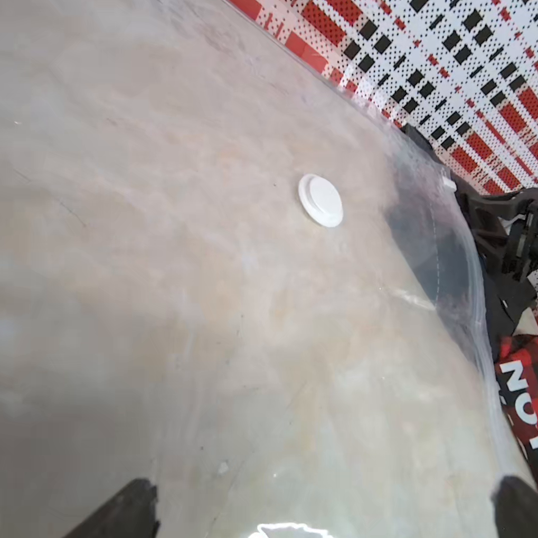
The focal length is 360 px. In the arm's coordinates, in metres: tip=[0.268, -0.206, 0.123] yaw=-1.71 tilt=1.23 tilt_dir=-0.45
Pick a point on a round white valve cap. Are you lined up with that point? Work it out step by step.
Round white valve cap: at (319, 196)
Going straight down, the gripper lands at: (164, 530)
Offset right in the picture: about 0.080 m
Offset up in the picture: about 0.271 m
Picture right, in the arm's axes = (cos(yaw), sin(yaw)) = (cos(-1.71), sin(-1.71)) = (-0.139, -0.990)
Picture up, in the arm's axes = (-sin(yaw), cos(yaw)) = (0.990, -0.139)
Move = offset right * picture right + offset up * picture up = 0.080 * (-0.139, -0.990) + 0.271 * (0.990, -0.139) = (0.257, -0.117) m
Goal = tip + move = (0.268, -0.206) + (0.257, -0.117) = (0.525, -0.323) m
Distance to move = sqrt(0.257^2 + (-0.117)^2) = 0.282 m
Lined up (within 0.02 m)? 0.282 >= 0.02, so no
